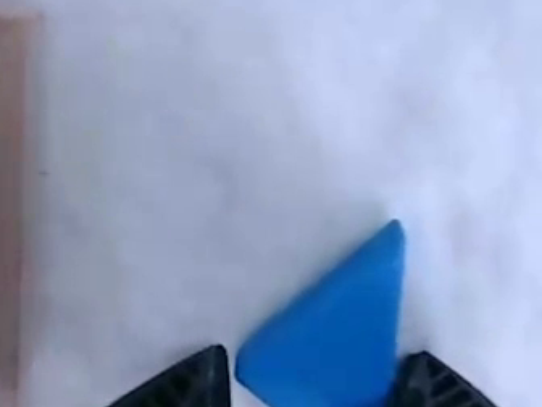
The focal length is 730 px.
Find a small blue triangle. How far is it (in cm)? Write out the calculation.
Pixel: (329, 354)
Edge pixels: (246, 340), (396, 357)
Apparent size = √((396 − 246)² + (357 − 340)²) = 151 px
Actual size ≈ 2.4 cm
Depth = focal length × actual size ÷ apparent size = 730 × 2.4 ÷ 151 = 11.6 cm
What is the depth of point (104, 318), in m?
0.120
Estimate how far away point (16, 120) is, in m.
0.101
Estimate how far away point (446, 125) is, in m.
0.103
